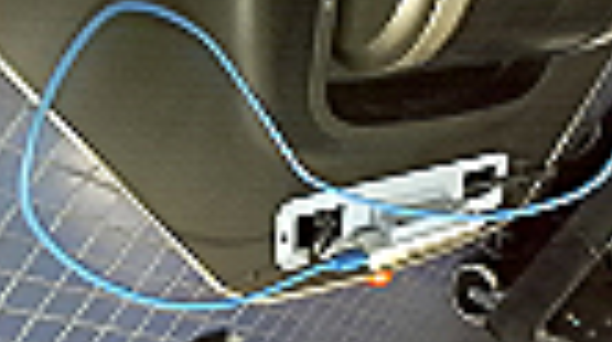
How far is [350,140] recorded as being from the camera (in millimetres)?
298

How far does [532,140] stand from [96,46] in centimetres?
36.2

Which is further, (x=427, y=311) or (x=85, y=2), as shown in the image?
(x=427, y=311)

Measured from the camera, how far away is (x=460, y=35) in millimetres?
233

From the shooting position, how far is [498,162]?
42.0 centimetres

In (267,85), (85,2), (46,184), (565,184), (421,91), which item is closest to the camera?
(85,2)

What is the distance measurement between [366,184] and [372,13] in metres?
0.145

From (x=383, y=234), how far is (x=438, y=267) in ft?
2.655

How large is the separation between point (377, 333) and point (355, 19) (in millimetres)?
976

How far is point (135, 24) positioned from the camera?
0.239 meters

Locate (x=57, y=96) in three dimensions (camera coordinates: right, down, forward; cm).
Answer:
(-11.8, -3.6, 23.3)

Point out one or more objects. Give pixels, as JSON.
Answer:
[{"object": "blue cable", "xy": [129, 8]}]

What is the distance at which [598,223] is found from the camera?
0.979 metres

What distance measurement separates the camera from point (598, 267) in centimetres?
101.6

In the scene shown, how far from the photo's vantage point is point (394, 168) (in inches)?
14.26

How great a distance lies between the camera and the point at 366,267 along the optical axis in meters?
0.378

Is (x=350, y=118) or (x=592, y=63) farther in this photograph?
(x=592, y=63)

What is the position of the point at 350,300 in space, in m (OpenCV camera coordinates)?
(0.088, 0.260, 0.997)
